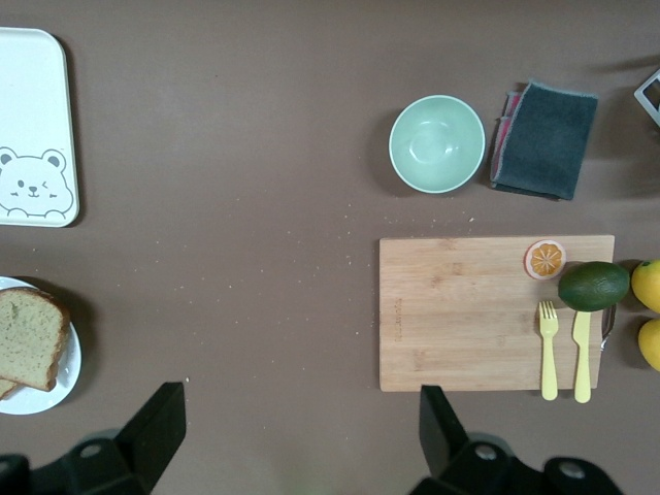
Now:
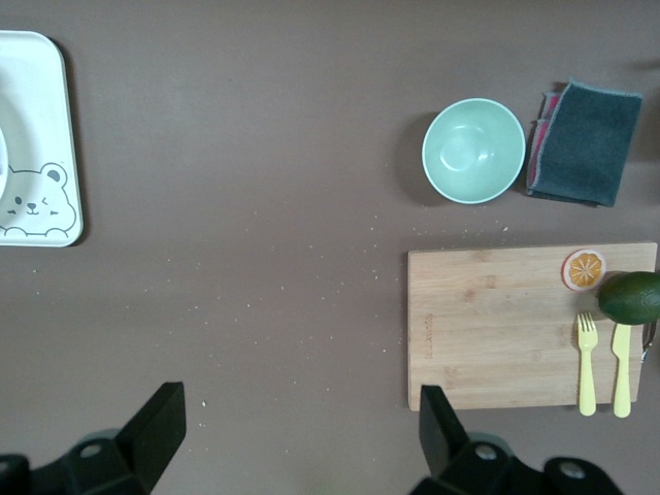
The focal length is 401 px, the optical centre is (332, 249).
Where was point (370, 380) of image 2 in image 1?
[344, 360]
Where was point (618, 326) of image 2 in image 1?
[578, 314]
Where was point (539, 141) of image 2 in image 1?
[502, 137]
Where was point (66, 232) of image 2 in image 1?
[63, 214]
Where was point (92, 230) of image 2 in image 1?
[87, 213]
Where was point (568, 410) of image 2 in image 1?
[532, 395]
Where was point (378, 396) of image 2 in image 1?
[351, 376]
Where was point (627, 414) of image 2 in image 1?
[587, 399]
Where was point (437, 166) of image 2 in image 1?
[406, 158]
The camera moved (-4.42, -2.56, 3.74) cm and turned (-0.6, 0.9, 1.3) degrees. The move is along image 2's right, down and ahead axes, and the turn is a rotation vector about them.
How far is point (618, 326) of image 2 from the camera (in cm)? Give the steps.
Same point in image 1: (578, 314)
Lens distortion: small
Corrected for the turn = (578, 314) rotated by (0.6, -0.9, -1.3) degrees = (570, 304)
Disparity in x = 570 - 618 = -48 px
Pixels from centre = 570 - 332 = 238 px
Depth = (focal length · move right - pixels from centre · move ahead) / disparity = (401 · (-4.42) - 238 · 3.74) / (-48) = (-1772.42 - 890.12) / (-48) = -2662.54 / (-48) = 55.5 cm
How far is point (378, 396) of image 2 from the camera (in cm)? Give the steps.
Same point in image 1: (351, 376)
Lens distortion: small
Corrected for the turn = (351, 376) rotated by (0.6, -0.9, -1.3) degrees = (347, 371)
Disparity in x = 347 - 378 = -31 px
Pixels from centre = 347 - 332 = 15 px
Depth = (focal length · move right - pixels from centre · move ahead) / disparity = (401 · (-4.42) - 15 · 3.74) / (-31) = (-1772.42 - 56.1) / (-31) = -1828.52 / (-31) = 59.0 cm
